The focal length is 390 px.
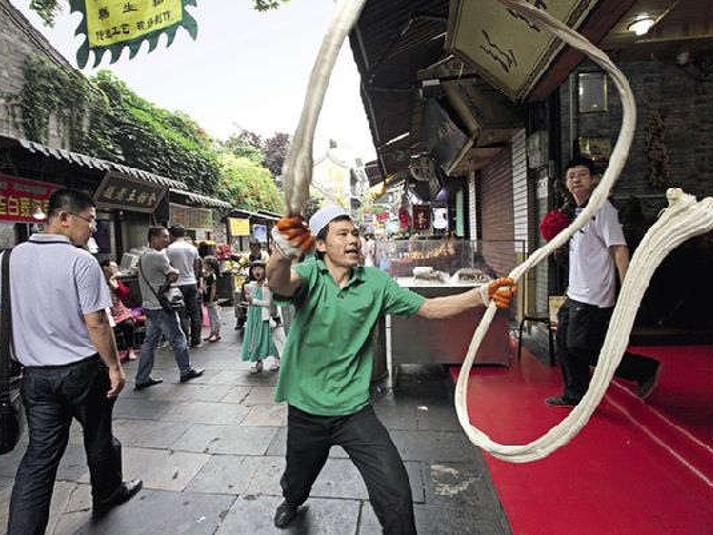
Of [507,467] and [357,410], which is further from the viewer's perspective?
[507,467]

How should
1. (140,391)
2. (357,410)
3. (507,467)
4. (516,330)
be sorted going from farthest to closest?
1. (516,330)
2. (140,391)
3. (507,467)
4. (357,410)

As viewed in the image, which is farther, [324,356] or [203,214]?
[203,214]

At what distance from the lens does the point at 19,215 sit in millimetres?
6334

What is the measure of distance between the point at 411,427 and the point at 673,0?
4.85 m

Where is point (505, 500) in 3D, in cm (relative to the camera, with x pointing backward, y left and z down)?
(-240, -92, 144)

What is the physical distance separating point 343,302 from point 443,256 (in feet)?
11.0

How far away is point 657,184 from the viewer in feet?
17.9

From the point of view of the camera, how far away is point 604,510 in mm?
2259

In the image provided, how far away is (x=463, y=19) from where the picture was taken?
13.6ft

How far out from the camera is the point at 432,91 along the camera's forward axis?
620 cm

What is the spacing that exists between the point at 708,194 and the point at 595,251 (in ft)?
13.2

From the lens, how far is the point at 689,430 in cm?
279

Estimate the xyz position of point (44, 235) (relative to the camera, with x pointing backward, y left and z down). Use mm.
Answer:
(-2422, 1928, -198)

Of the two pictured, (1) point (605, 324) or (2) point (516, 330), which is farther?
(2) point (516, 330)

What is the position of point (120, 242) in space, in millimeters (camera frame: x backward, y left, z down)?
(-10031, 6051, -651)

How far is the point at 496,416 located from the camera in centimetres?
350

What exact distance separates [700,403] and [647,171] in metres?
3.61

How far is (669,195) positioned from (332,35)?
4.48 feet

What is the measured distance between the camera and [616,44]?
4.83 meters

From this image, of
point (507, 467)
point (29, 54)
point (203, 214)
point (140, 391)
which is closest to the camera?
point (507, 467)

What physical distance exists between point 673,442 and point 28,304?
4440 mm

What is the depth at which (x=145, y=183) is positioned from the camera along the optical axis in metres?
9.21
